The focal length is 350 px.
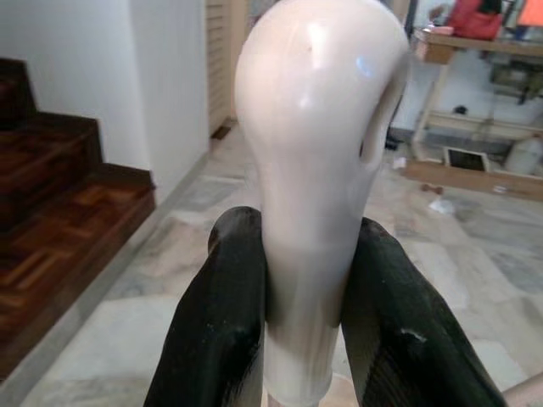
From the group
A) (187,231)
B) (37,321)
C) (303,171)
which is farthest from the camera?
(187,231)

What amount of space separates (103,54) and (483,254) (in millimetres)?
1428

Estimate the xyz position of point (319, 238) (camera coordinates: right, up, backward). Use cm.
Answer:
(0.9, -0.7, -6.7)

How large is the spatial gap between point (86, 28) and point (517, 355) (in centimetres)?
146.7

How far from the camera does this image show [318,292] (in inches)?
2.94

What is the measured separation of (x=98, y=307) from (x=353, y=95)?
1067 mm

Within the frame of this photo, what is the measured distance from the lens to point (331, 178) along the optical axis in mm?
60

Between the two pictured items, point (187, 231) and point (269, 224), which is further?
point (187, 231)

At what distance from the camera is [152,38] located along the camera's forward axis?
1.01m

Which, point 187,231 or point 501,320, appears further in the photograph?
point 187,231

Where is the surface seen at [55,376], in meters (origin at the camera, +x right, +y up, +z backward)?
(-0.517, -0.409, -0.809)

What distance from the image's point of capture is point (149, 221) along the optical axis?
46.53 inches

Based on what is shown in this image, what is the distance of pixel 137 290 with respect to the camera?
1004 mm

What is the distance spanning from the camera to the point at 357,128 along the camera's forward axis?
0.192ft

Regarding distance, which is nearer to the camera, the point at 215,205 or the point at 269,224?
the point at 269,224

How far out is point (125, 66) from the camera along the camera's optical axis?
958 millimetres

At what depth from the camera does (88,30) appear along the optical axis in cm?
92.3

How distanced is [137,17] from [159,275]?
73.5cm

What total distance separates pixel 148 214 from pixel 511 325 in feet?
3.88

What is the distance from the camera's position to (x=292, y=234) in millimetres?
67

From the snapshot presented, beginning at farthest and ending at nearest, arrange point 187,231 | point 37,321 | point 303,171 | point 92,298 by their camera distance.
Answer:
1. point 187,231
2. point 92,298
3. point 37,321
4. point 303,171

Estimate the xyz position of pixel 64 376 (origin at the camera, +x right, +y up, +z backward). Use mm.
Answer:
(-499, -409, -812)

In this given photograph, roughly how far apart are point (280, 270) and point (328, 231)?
0.01 metres
